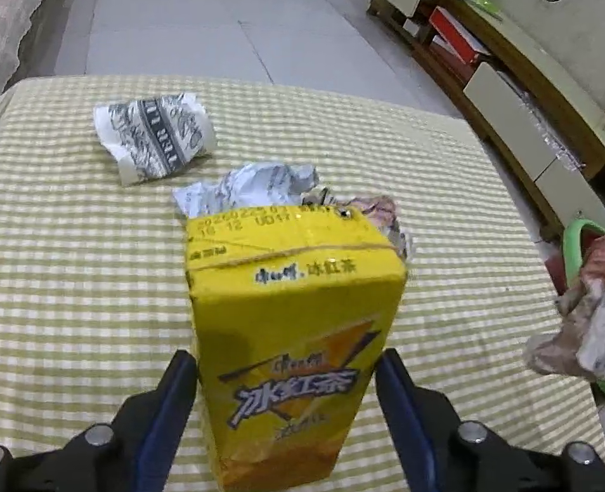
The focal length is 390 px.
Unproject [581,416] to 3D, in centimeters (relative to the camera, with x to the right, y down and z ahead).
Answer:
(26.5, 15.6, 27.3)

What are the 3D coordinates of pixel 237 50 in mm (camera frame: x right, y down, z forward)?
(-222, -689, 1242)

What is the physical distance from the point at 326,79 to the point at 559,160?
84.4cm

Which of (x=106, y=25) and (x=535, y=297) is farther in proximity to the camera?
(x=106, y=25)

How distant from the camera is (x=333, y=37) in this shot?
1513mm

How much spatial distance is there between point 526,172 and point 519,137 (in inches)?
5.06

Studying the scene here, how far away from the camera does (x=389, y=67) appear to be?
4.899 feet

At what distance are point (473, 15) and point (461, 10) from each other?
0.067 metres

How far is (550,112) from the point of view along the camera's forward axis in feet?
3.541

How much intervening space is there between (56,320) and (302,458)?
16.4cm

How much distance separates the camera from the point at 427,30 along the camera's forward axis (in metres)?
1.480

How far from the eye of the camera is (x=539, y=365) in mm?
167

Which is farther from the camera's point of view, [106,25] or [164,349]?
[106,25]

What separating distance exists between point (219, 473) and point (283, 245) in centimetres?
10.5

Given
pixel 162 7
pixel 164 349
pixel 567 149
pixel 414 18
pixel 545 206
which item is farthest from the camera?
pixel 414 18

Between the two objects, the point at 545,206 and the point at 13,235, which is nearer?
the point at 13,235

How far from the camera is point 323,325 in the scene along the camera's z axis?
95 mm

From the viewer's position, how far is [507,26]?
1264mm

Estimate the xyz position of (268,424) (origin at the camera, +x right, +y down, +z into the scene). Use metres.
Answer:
(-0.011, 0.058, 0.117)

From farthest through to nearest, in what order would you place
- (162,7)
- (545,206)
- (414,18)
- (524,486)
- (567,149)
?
(414,18) → (162,7) → (545,206) → (567,149) → (524,486)

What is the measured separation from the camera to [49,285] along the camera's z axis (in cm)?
20.6

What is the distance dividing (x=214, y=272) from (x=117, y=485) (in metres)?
0.051

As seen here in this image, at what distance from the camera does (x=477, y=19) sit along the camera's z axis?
1.230m
